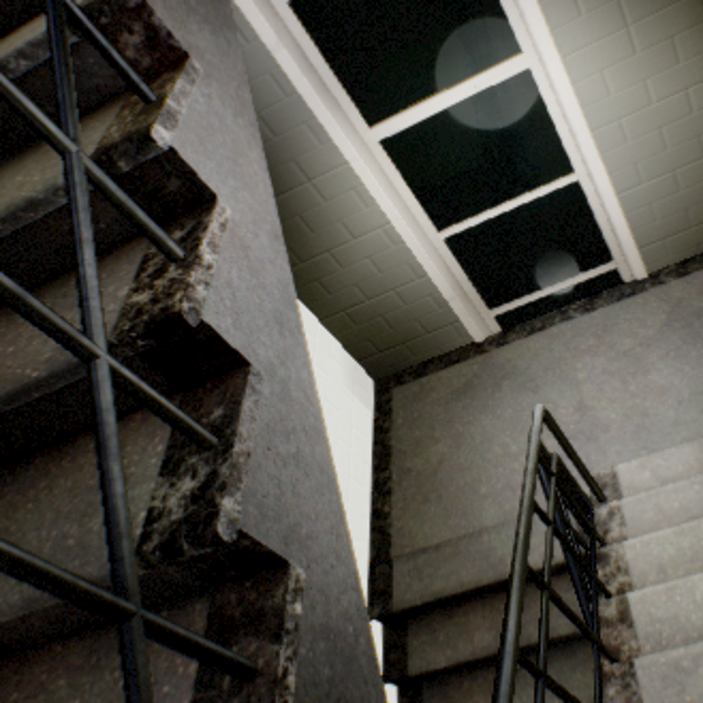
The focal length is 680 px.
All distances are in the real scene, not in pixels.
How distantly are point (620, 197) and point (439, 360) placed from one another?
182cm

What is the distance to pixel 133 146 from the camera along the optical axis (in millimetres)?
1278

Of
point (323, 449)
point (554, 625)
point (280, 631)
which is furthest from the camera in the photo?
point (554, 625)

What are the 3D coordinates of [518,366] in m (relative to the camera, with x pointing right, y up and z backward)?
(1.18, -0.10, -4.66)

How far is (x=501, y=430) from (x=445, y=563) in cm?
90

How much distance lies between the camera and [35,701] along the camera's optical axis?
4.34 feet

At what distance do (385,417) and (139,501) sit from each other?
13.0 feet

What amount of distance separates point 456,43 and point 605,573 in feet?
9.25

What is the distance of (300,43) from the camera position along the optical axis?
3.67m

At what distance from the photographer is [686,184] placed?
12.9 ft

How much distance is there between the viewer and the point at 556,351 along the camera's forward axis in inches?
179

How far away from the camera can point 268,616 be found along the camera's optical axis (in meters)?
1.14

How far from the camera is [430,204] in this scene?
4.41m

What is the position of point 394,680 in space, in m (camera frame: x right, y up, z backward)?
(0.28, -1.85, -4.05)

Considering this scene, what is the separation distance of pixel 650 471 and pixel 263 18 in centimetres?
306

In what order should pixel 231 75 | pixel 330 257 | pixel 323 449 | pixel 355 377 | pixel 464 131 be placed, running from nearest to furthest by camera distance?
1. pixel 323 449
2. pixel 231 75
3. pixel 464 131
4. pixel 330 257
5. pixel 355 377

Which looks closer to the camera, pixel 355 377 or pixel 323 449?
pixel 323 449

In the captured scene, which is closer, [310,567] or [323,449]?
[310,567]

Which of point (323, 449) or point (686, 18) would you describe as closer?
point (323, 449)

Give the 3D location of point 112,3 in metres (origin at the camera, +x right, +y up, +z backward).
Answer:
(-0.46, 0.69, -1.38)

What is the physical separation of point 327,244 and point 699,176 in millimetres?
2396

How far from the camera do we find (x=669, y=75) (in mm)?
3454

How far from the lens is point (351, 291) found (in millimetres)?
4755
